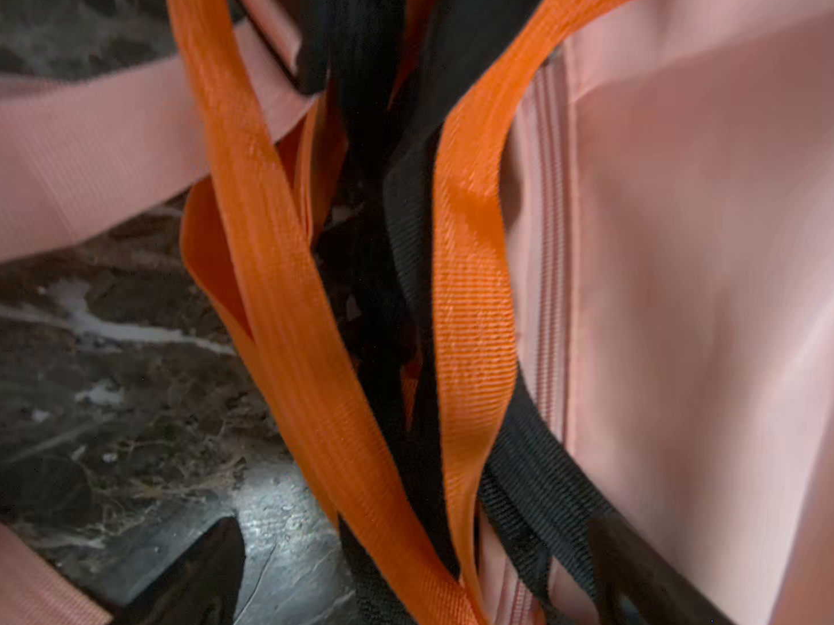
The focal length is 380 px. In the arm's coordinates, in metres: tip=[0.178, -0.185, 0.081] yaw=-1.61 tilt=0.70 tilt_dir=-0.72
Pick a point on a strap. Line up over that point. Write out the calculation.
Strap: at (12, 165)
Going straight down, the gripper lands at: (329, 456)
Error right in the picture: about -0.093 m
Error up in the picture: about 0.089 m
Picture right, in the arm's axes = (cos(yaw), sin(yaw)) = (cos(-1.61), sin(-1.61)) = (-0.039, -0.999)
Picture up, in the arm's axes = (-sin(yaw), cos(yaw)) = (0.999, -0.039)
Move = error right * picture right + error up * picture up = -0.093 * (-0.039, -0.999) + 0.089 * (0.999, -0.039) = (0.093, 0.089) m
Goal = tip + move = (0.178, -0.185) + (0.093, 0.089) = (0.271, -0.096) m
Distance to move = sqrt(0.093^2 + 0.089^2) = 0.129 m
Lined up already (within 0.02 m)? 0.129 >= 0.02, so no
